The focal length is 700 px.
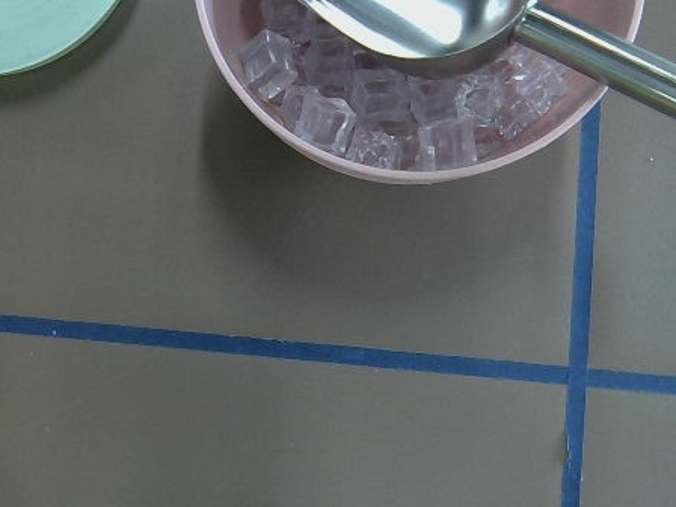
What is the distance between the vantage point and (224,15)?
337mm

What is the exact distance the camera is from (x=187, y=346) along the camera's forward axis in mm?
379

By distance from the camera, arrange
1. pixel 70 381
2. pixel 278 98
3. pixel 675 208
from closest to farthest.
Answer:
1. pixel 278 98
2. pixel 70 381
3. pixel 675 208

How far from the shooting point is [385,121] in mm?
350

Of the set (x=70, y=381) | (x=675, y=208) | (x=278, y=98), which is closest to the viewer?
(x=278, y=98)

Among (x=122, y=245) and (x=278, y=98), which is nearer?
(x=278, y=98)

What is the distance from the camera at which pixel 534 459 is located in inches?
14.87

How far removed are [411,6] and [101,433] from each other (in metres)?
0.27

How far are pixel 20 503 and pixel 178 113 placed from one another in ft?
0.76

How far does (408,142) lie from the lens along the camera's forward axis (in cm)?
35.2

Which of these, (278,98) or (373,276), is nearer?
(278,98)

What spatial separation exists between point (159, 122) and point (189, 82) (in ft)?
0.10

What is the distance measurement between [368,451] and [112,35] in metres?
0.28

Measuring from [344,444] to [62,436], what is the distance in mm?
154

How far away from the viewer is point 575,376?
38.5 centimetres

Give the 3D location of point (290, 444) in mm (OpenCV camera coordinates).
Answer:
(-26, 104, 374)

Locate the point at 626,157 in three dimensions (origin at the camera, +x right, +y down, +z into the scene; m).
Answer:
(0.162, -0.054, 0.403)

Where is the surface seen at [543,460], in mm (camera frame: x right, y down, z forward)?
(110, 112, 378)

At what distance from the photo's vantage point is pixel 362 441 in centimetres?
37.6

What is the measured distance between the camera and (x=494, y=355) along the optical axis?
385 millimetres

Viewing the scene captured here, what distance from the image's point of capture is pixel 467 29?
12.09 inches

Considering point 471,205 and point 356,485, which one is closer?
point 356,485
